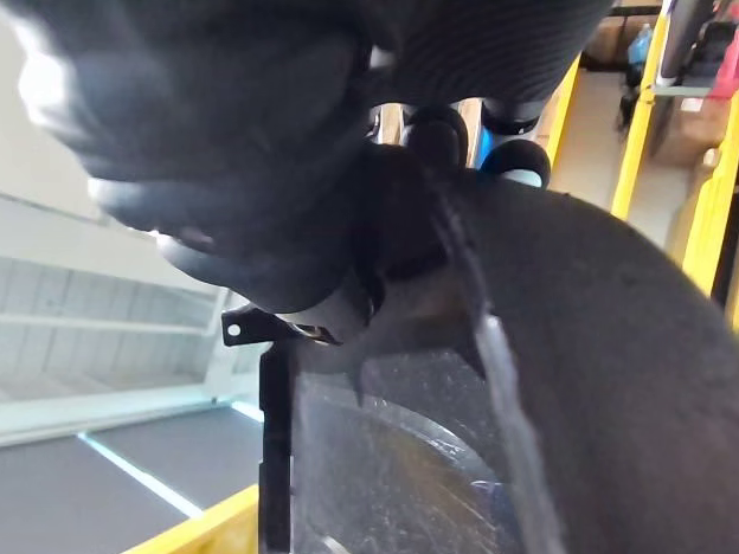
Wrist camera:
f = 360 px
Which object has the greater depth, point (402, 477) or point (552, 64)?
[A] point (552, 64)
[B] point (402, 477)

[B] point (402, 477)

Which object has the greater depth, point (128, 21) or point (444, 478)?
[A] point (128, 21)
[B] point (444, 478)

[B] point (444, 478)

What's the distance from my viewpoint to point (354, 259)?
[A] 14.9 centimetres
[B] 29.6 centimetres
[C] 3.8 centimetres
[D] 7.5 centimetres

[D] 7.5 centimetres

